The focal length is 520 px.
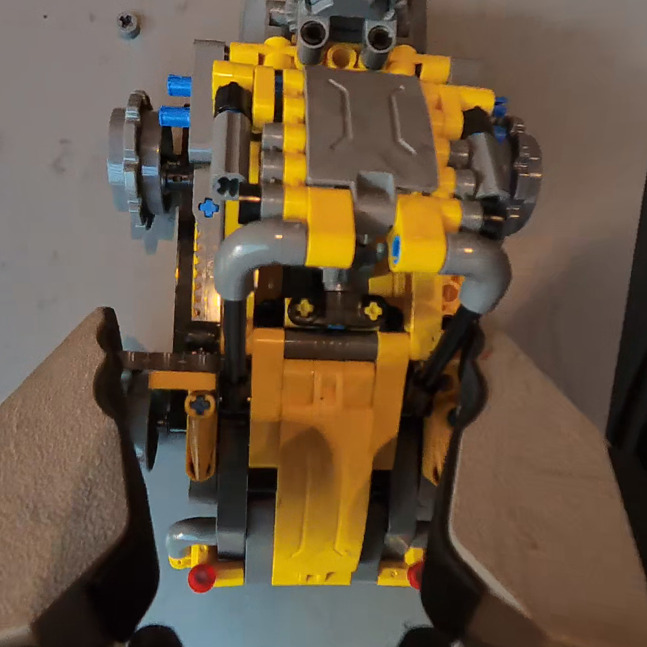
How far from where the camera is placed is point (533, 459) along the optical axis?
8.5 centimetres

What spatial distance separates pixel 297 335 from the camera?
4.87 inches

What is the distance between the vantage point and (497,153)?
105 mm

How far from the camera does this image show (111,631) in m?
0.07

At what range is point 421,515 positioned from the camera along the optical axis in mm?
143

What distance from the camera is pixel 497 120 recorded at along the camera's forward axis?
139 mm

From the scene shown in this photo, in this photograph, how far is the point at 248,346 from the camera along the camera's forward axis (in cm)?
12.2

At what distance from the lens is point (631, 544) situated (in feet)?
0.24
